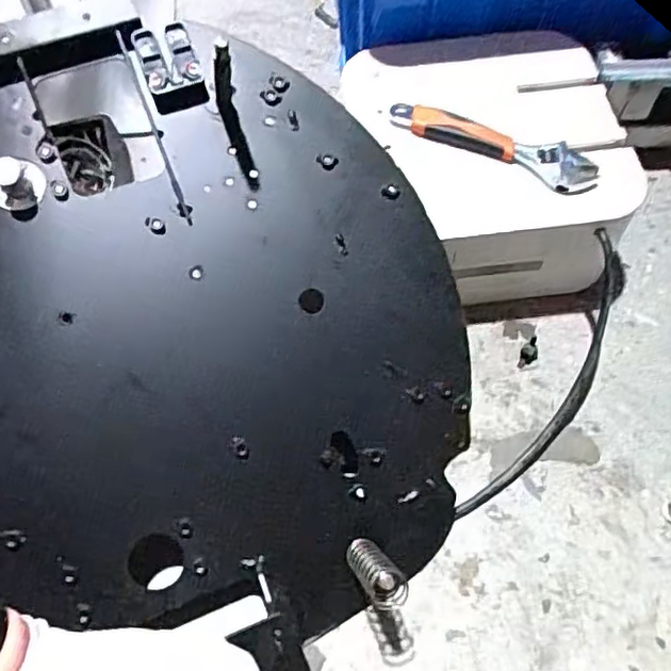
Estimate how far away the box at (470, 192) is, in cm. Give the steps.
Endpoints: (431, 40), (581, 290)
Physical size: about 28.8 cm
Size in the image = sqrt((581 - 431)^2 + (290 - 40)^2) = 292 px
Focal length: about 670 px
Depth = focal length * physical size / size in the image = 670 * 28.8 / 292 = 66.1 cm
